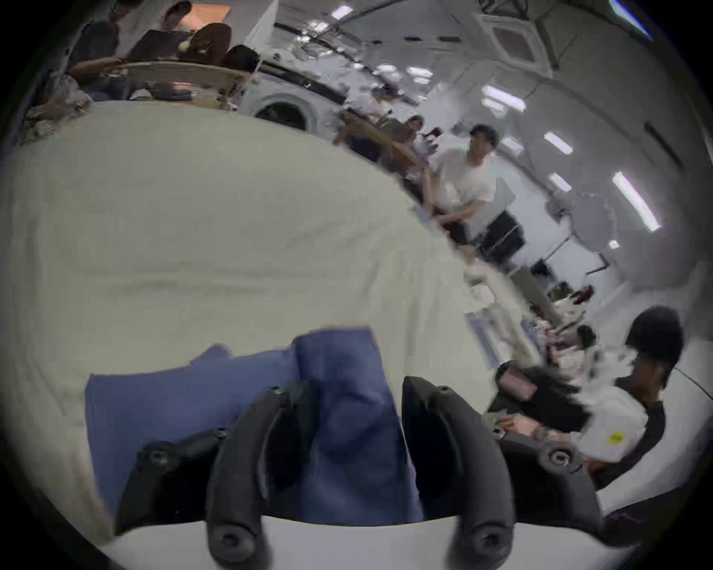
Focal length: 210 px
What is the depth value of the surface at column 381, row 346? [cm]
24.6

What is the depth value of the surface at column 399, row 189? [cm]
96.7

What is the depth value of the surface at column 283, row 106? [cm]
88.5

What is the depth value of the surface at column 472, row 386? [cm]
31.6

